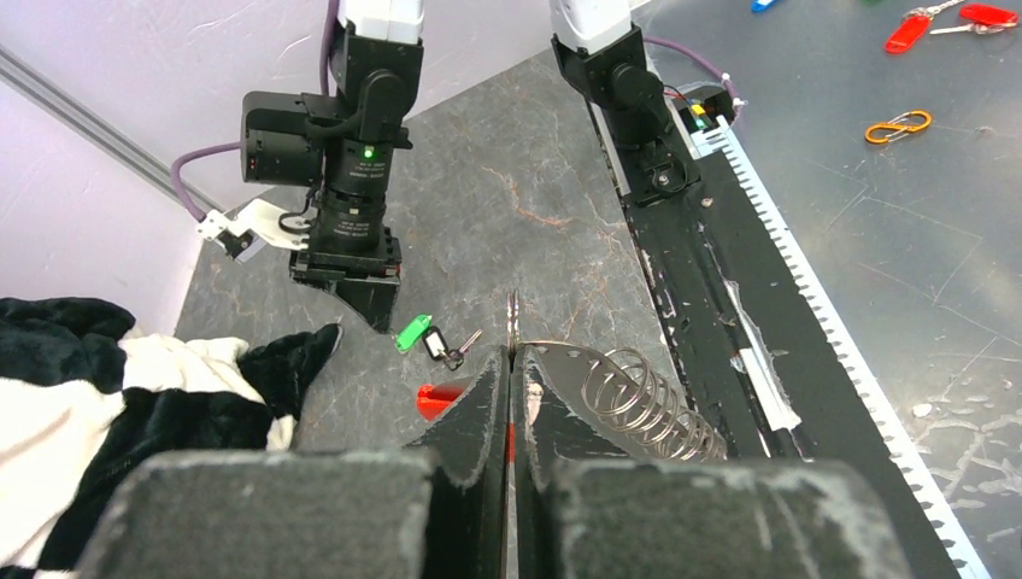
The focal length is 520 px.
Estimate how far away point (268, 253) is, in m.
0.81
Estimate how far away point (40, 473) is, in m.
0.41
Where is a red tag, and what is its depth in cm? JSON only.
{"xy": [914, 27], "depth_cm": 50.8}
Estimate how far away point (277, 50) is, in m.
0.77
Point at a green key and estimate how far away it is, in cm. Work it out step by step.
Position in the image: (410, 334)
Edges: (397, 348), (430, 315)
Size in pixels = √((430 − 397)² + (348 − 315)²) = 47 px
Real size ≈ 5.1 cm
Depth = focal length × real size / size in pixels = 520 × 5.1 / 47 = 56.4 cm
